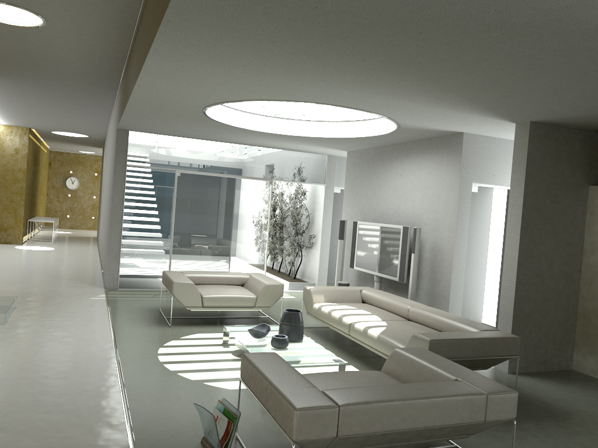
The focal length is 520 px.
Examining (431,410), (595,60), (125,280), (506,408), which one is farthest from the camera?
(125,280)

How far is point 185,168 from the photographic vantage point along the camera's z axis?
29.9 ft

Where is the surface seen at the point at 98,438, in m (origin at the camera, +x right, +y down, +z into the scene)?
(-1.30, 1.39, 3.35)

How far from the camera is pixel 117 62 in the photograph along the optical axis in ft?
22.0

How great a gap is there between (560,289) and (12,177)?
14.0m

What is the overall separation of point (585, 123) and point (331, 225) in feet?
18.7

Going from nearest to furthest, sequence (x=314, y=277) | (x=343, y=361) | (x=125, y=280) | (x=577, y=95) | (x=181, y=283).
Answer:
(x=577, y=95) → (x=343, y=361) → (x=181, y=283) → (x=125, y=280) → (x=314, y=277)

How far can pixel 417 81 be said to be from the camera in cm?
424

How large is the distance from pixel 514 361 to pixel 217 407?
3.59 m

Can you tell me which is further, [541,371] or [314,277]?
[314,277]

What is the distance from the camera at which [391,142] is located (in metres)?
7.76

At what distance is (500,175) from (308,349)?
11.5 ft

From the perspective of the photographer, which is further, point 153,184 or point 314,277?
point 314,277

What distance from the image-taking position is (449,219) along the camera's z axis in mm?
6585

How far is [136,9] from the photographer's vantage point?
475cm

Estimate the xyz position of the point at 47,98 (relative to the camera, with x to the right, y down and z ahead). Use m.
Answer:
(-4.70, -2.35, 9.68)

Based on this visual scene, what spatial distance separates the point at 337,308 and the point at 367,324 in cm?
82

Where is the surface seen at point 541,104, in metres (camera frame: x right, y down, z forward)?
(2.19, -1.09, 4.68)

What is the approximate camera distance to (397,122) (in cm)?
611

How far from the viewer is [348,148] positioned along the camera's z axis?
8913 mm

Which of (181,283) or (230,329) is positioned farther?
(181,283)

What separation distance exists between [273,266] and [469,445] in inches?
349

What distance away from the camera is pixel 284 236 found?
1175cm
